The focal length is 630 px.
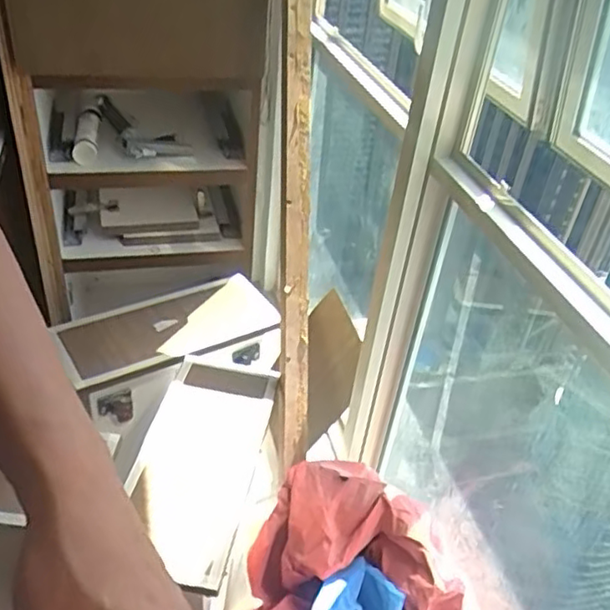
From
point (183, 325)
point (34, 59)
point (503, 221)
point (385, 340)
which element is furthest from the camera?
point (385, 340)

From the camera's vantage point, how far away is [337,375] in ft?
5.41

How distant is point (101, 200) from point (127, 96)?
10.48 inches

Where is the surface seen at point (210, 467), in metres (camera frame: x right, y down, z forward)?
(-0.188, 0.322, 1.254)

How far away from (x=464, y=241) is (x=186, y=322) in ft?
1.97

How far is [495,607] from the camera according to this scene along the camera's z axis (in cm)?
105.5

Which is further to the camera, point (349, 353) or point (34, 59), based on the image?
point (349, 353)

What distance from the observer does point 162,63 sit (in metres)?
1.25

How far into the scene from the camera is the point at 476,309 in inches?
58.57

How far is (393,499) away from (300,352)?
0.31m

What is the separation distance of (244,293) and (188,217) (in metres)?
0.24

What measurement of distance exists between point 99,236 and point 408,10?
85.3 cm

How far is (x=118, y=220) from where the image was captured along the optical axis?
150.1 cm

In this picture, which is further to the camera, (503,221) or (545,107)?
(545,107)

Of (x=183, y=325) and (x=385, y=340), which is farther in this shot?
(x=385, y=340)

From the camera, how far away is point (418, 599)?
1031mm

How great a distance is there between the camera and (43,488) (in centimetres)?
29.9

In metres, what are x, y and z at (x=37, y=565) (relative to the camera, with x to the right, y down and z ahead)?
(-0.122, 0.119, 0.289)

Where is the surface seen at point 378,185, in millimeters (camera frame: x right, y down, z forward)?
(157, -258, 1360)

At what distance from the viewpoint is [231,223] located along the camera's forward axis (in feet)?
5.03

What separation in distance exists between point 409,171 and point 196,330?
54.6cm

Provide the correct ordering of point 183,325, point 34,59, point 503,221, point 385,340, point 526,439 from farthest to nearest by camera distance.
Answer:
point 385,340 → point 183,325 → point 34,59 → point 526,439 → point 503,221

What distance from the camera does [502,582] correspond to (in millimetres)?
1050
